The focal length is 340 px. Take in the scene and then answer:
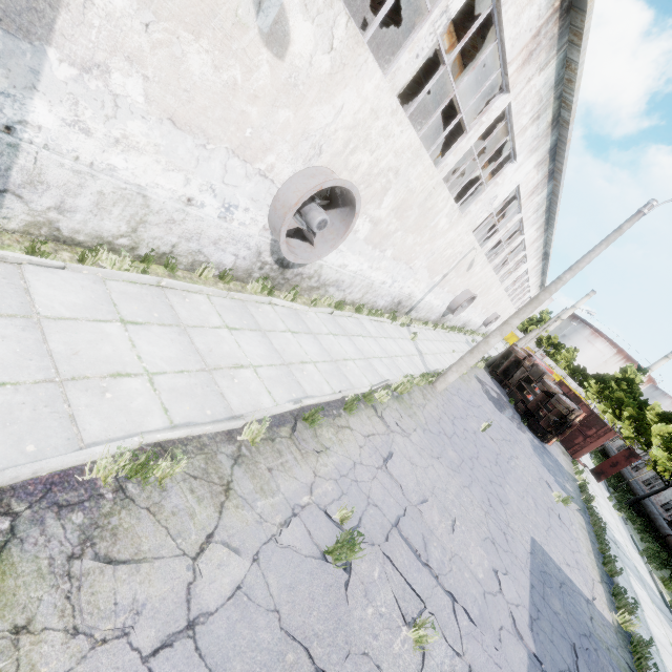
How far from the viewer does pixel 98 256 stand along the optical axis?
5.57 meters

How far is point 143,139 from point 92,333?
291 cm

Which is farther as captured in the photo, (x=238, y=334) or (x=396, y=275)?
(x=396, y=275)

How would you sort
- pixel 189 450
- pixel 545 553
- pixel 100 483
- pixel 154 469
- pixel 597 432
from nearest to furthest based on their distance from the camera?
1. pixel 100 483
2. pixel 154 469
3. pixel 189 450
4. pixel 545 553
5. pixel 597 432

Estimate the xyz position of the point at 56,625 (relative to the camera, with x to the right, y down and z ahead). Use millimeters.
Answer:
(-2072, 2142, 2488)

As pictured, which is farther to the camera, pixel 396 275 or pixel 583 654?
pixel 396 275

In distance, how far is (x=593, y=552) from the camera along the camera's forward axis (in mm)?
11812

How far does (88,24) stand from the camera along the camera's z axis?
12.4 feet

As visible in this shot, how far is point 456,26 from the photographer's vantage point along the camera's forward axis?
1270 centimetres

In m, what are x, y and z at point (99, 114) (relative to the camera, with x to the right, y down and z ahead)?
(-3.11, -2.90, 4.41)

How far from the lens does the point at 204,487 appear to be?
4.01m

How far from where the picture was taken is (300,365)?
758 cm

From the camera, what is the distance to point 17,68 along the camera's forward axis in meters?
3.70

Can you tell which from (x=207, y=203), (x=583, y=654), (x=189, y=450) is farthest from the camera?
(x=583, y=654)

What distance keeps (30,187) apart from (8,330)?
2134mm

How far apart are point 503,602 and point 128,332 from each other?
8.11 meters

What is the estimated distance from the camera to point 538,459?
1625 cm

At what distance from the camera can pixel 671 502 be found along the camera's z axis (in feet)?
91.0

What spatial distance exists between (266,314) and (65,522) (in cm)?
576

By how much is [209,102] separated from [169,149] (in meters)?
0.94

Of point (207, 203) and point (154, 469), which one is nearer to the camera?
point (154, 469)

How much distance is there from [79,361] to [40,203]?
2.52 meters

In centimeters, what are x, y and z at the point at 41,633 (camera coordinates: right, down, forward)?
(-212, 214, 241)
